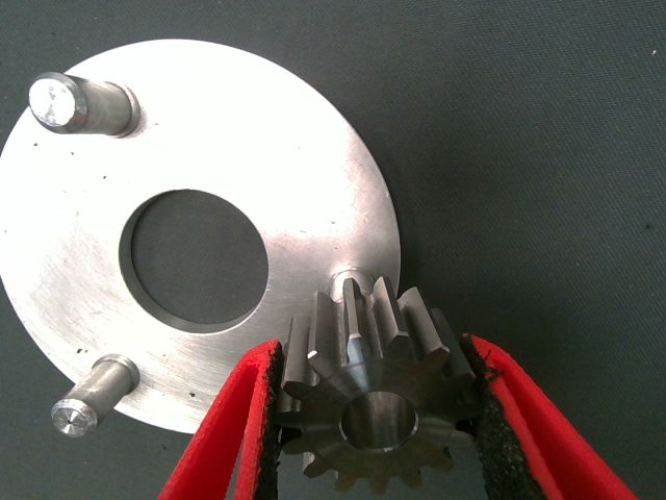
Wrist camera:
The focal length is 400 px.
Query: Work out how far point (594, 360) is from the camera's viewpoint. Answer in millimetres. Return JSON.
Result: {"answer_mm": 148}
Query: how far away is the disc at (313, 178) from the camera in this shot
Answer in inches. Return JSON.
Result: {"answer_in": 4.8}
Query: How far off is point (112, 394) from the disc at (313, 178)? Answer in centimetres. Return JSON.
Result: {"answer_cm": 9.6}
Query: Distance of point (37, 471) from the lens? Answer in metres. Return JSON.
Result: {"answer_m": 0.170}
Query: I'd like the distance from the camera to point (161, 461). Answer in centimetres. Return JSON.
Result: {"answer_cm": 16.5}
